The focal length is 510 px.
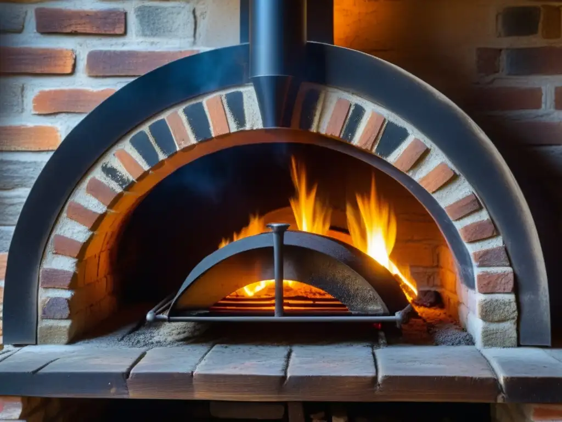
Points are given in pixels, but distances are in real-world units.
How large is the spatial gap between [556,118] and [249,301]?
1208 mm

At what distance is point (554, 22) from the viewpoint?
170cm

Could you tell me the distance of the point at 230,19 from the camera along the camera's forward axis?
1.71 meters

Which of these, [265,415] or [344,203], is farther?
[344,203]

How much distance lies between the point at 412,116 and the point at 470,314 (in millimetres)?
647

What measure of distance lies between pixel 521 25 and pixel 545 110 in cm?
29

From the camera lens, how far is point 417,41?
1.76 meters

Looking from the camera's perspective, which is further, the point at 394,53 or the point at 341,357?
the point at 394,53

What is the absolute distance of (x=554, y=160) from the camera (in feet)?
5.67

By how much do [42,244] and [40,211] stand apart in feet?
0.34

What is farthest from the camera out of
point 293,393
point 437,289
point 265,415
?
point 437,289

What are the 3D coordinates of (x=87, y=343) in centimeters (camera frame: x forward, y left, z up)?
(160, 60, -41)

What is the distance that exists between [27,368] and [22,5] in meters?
1.17

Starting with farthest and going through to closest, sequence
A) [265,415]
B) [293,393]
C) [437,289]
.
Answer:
1. [437,289]
2. [265,415]
3. [293,393]

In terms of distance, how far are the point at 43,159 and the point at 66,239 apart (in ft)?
1.01

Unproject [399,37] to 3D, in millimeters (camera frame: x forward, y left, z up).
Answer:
(1767, -410, 597)

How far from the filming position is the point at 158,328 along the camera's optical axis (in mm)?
1765

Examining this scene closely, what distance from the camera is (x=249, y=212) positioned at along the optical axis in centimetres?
221

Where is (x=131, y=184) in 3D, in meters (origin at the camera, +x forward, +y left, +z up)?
(1.62, 0.47, 0.08)

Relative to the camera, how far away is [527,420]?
4.50 feet

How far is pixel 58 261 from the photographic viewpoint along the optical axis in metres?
1.61

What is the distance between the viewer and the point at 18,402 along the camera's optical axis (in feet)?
4.52
